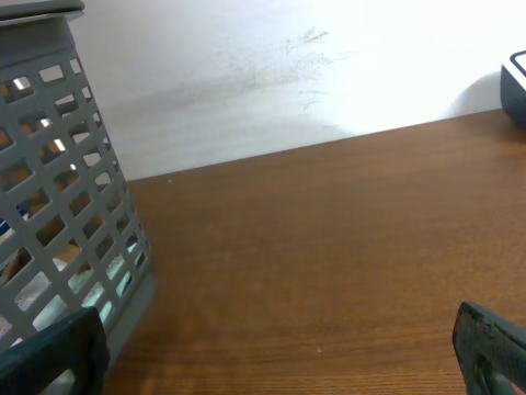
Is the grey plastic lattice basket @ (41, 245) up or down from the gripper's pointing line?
Down
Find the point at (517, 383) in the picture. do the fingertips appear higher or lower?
Higher
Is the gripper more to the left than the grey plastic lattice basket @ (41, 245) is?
Nope
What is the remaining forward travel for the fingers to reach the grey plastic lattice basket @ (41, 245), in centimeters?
13.8 centimeters
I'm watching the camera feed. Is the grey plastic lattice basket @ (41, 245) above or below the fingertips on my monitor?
Above
